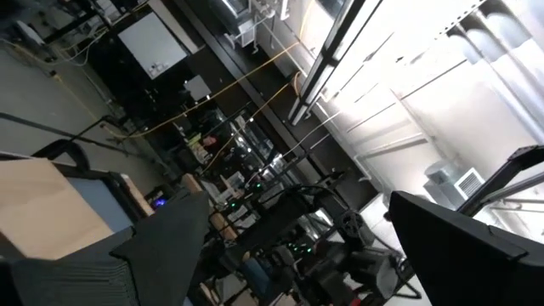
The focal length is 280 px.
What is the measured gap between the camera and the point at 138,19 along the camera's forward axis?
355.1 centimetres

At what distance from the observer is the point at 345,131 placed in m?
4.339

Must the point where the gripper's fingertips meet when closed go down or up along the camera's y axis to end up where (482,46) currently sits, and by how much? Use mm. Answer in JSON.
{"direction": "up", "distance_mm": 702}

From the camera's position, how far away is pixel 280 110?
4457mm

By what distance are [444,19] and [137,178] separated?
10.968 feet

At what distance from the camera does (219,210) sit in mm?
2145

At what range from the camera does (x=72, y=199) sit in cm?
47.8

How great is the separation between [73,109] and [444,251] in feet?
12.335

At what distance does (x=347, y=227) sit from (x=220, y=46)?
4.258 meters

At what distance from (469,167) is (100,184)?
3.086m

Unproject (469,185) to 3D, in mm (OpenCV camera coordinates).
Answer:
(1899, 296, 2656)

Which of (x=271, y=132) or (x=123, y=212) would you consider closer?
(x=123, y=212)

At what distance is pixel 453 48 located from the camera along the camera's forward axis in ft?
6.575

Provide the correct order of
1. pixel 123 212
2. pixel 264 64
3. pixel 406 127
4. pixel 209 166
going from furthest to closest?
pixel 264 64 → pixel 209 166 → pixel 406 127 → pixel 123 212

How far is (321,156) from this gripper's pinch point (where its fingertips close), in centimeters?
443.5

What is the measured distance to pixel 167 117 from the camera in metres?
3.804

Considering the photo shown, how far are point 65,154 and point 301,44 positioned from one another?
365.0 centimetres

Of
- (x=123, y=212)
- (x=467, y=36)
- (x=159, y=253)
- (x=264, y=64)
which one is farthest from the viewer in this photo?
(x=264, y=64)

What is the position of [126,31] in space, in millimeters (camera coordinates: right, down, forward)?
(-1910, -1588, 3505)

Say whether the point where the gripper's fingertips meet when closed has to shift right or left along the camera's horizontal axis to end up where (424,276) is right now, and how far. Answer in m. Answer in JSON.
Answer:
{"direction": "right", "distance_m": 0.037}

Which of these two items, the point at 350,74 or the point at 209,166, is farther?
the point at 209,166

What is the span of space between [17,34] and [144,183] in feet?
6.322

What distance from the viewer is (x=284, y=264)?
45.0cm

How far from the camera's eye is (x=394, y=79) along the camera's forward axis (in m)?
2.818

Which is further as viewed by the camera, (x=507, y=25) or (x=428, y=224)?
(x=507, y=25)

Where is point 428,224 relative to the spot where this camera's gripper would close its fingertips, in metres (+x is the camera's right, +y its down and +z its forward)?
(0.037, 0.002, -0.026)

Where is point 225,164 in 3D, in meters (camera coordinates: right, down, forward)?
(-0.724, 0.135, 4.067)
